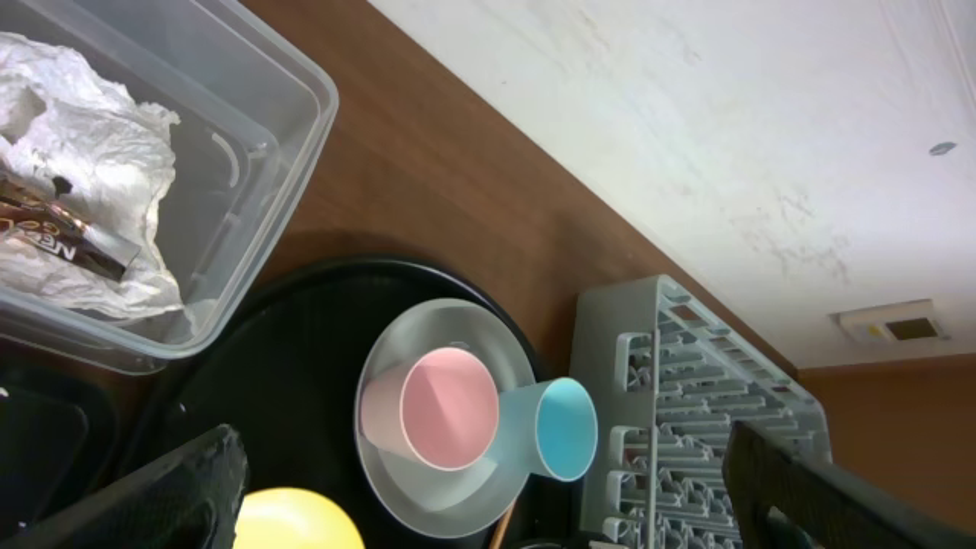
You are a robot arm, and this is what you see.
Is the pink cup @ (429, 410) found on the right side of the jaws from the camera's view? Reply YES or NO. NO
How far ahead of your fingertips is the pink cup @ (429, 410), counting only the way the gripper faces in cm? 18.8 centimetres
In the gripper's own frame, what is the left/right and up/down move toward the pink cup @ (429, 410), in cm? left: 3.9 centimetres and down: 15.6 centimetres
